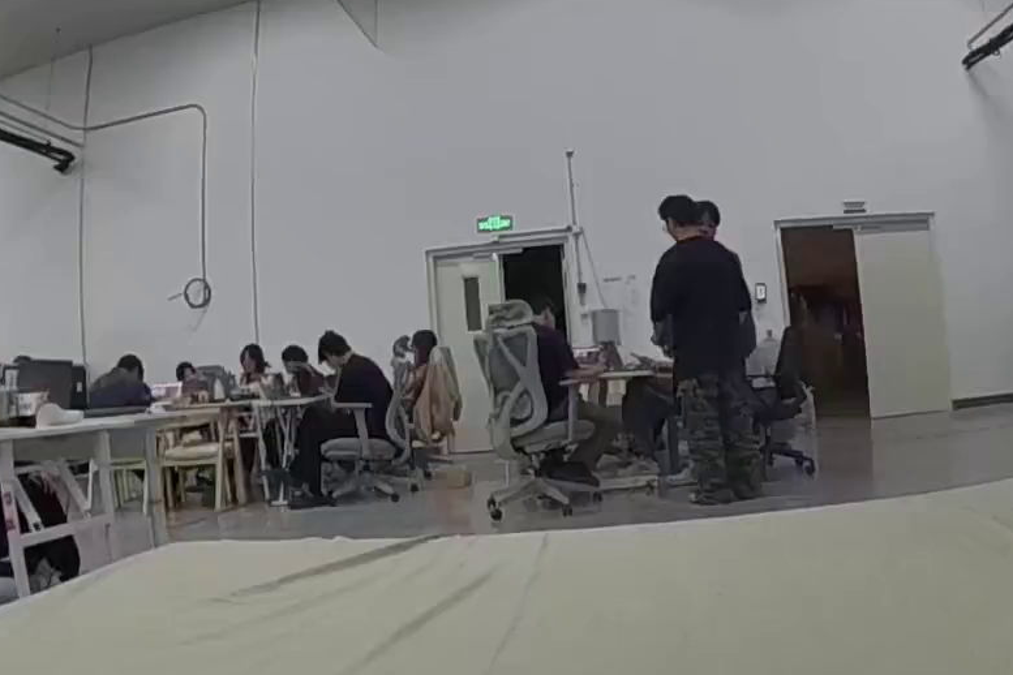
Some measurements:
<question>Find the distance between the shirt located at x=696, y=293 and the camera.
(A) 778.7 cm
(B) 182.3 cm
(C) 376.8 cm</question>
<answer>(C)</answer>
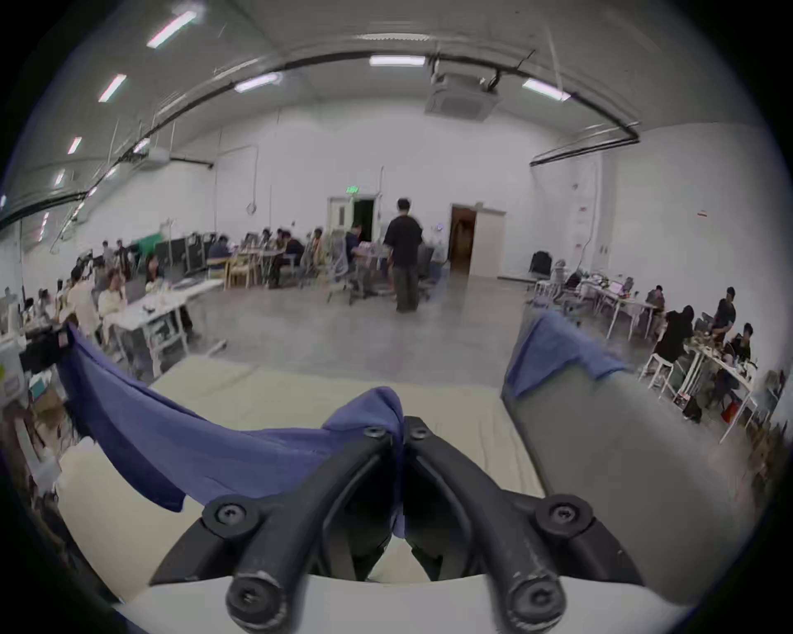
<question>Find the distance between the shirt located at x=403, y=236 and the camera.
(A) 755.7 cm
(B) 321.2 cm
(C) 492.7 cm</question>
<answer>(B)</answer>
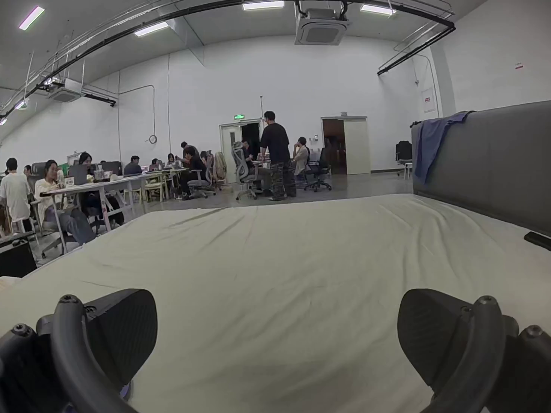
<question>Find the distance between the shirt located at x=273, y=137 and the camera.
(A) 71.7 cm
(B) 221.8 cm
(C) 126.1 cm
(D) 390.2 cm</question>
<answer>(D)</answer>
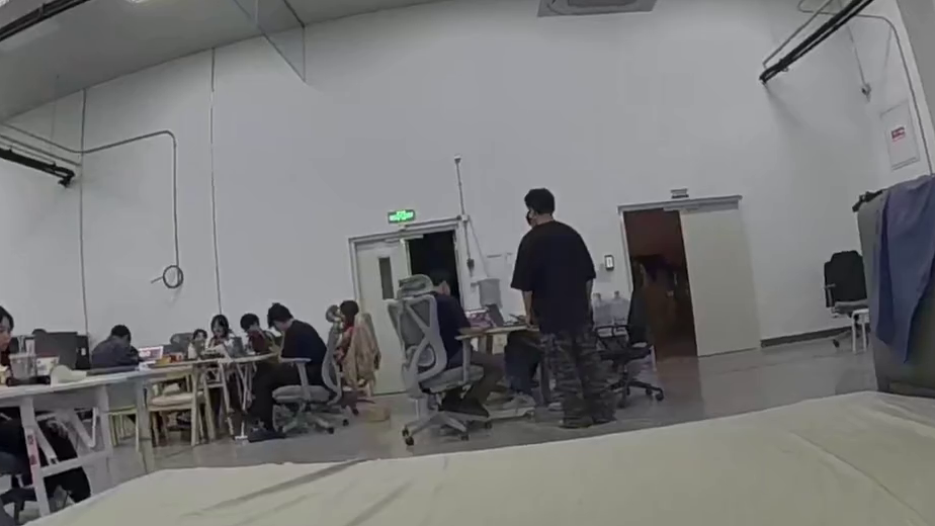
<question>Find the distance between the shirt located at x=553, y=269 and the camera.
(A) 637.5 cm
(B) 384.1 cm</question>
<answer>(B)</answer>
